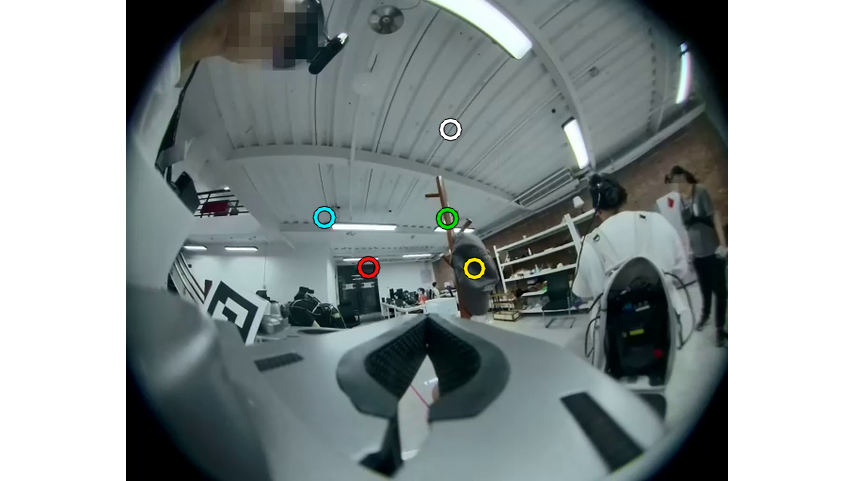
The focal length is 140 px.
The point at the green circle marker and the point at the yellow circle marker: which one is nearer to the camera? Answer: point at the yellow circle marker
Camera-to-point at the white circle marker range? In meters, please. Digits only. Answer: 1.39
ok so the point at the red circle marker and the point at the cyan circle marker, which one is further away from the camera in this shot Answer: point at the red circle marker
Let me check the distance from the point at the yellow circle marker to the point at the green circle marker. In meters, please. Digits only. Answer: 0.23
